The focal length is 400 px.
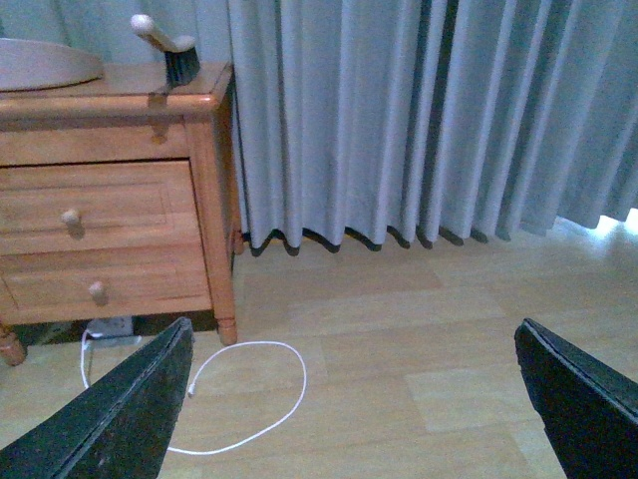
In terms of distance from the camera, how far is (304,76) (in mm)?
889

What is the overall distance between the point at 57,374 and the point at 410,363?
2.324ft

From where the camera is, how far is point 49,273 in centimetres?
68.6

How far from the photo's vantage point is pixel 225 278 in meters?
0.739

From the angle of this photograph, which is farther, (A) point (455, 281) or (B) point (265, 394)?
(A) point (455, 281)

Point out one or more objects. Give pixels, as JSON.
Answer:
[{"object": "white cable", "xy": [304, 387]}]

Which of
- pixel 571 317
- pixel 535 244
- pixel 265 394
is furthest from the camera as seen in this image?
pixel 535 244

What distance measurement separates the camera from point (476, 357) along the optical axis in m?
0.840

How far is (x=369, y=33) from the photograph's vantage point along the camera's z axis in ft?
2.887

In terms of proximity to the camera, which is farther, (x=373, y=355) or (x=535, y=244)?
(x=535, y=244)

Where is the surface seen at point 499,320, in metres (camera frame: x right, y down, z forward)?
(0.429, 0.182, 0.937)

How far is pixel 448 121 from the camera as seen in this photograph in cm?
94.0

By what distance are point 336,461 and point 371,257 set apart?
0.598 m

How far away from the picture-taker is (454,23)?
86.3cm

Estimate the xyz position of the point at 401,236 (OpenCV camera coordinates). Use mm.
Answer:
(233, -23, 1130)

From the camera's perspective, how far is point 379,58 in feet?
2.925

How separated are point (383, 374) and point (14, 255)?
0.701 m

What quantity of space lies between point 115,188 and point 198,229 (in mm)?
144
